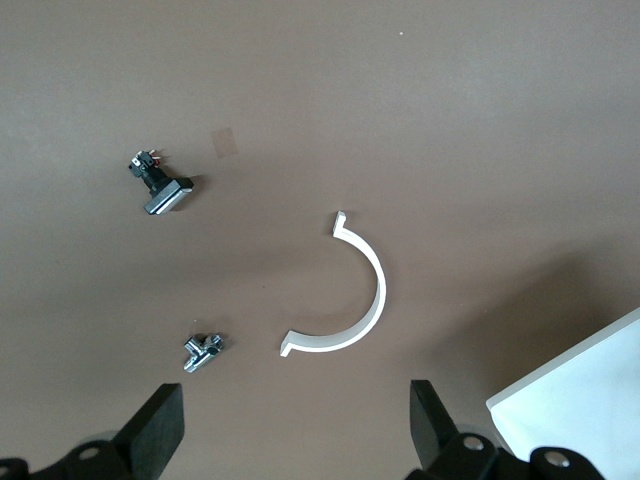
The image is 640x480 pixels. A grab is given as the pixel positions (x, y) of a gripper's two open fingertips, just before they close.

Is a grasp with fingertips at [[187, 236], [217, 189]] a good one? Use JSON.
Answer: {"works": false, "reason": "misses"}

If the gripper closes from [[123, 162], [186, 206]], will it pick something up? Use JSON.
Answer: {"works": true}

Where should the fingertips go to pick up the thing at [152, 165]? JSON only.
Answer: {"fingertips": [[145, 219], [185, 160]]}

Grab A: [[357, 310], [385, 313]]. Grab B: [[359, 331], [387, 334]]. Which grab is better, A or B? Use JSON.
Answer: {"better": "A", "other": "finger_hits_object"}

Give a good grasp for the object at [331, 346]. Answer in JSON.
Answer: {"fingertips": [[362, 305], [384, 313]]}

